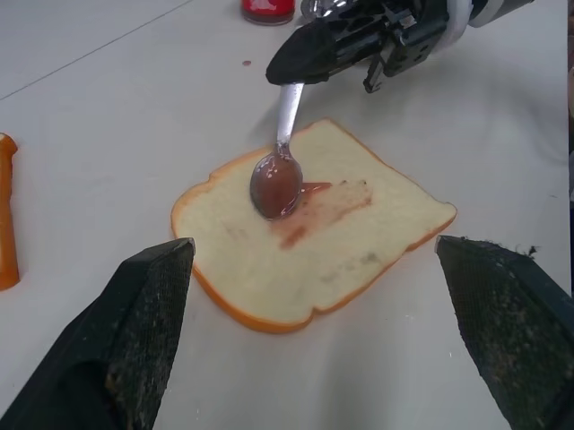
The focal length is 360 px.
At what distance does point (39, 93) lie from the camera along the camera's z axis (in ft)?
0.866

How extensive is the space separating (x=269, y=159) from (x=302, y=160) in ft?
0.099

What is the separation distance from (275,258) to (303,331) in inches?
1.47

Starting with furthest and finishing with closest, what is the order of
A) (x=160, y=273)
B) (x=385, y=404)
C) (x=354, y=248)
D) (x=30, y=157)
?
(x=30, y=157) → (x=354, y=248) → (x=385, y=404) → (x=160, y=273)

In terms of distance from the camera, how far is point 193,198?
7.82 inches

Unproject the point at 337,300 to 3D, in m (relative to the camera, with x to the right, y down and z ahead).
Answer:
(0.025, 0.038, 0.167)

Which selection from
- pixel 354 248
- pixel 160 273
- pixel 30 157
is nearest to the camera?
pixel 160 273

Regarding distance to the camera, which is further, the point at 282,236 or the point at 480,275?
the point at 282,236

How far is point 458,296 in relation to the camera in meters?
0.089

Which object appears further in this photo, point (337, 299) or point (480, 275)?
point (337, 299)

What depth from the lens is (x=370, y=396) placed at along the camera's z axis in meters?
0.151

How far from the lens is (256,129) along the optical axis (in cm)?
25.7

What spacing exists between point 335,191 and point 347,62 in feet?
0.247

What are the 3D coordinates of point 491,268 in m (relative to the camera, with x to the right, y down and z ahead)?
(0.044, 0.010, 0.076)

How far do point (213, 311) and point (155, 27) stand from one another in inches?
12.03

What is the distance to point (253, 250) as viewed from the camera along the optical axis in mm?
180

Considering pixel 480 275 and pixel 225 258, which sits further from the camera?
pixel 225 258

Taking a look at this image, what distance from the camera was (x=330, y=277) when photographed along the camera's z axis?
6.84 inches

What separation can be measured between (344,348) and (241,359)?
0.156ft

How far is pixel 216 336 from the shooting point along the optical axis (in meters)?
0.163

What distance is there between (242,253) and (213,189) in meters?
0.046

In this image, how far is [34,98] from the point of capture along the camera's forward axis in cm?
26.0

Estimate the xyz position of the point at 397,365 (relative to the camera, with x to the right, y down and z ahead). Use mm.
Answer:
(51, 67, 160)
